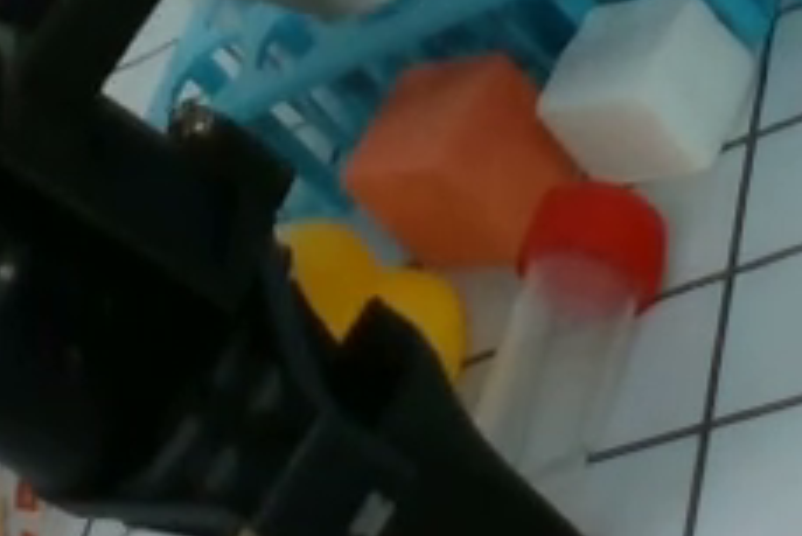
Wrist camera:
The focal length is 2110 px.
[request] If the image were flipped top to bottom before planning, on which side, right or left, would the white cube at (646, 92) appear?
[reply] right
[request] To reach the white cube at (646, 92) from the image centre, should the gripper move away from or towards the image's right edge?
[reply] towards
